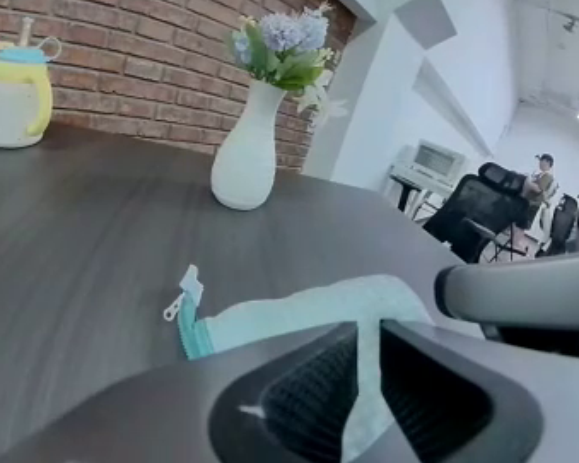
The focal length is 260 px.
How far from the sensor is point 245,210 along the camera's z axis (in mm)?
439

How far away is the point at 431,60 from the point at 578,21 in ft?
7.456

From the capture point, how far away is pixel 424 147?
1826 mm

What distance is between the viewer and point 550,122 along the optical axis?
9.690 ft

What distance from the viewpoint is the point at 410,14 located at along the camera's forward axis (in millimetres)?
825

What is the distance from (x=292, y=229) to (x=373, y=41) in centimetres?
101.5

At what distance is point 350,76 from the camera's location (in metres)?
1.023

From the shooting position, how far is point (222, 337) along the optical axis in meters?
0.204

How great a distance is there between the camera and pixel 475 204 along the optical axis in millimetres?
1334

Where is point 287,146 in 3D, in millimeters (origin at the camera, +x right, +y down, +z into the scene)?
(-18, -395, 1178)

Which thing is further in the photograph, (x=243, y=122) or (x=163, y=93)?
(x=163, y=93)

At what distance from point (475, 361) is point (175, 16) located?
977 millimetres

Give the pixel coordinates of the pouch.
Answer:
[330, 306]

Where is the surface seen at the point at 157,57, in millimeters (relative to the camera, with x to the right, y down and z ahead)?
(-429, -501, 681)

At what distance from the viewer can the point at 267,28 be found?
25.7 cm

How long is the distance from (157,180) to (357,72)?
0.975m

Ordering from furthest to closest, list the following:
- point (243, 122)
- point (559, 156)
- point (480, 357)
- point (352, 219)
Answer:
1. point (559, 156)
2. point (352, 219)
3. point (243, 122)
4. point (480, 357)

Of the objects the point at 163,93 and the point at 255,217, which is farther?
the point at 163,93
